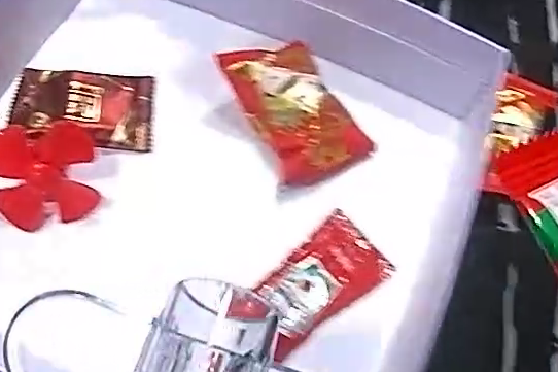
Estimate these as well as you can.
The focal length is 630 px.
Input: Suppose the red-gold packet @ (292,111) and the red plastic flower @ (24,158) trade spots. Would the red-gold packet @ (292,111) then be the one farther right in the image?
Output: No
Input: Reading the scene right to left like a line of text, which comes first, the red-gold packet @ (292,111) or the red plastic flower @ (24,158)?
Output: The red-gold packet
